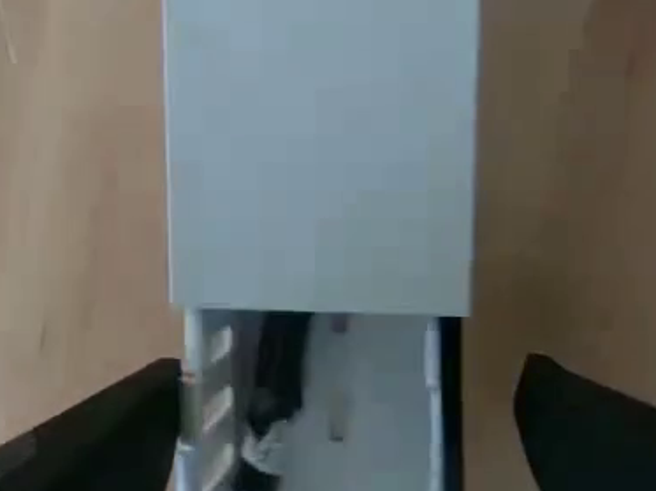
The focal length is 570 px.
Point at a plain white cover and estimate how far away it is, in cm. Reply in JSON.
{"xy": [324, 53], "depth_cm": 8.5}
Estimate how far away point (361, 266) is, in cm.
8.8
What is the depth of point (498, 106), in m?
0.127
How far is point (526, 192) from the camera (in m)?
0.128
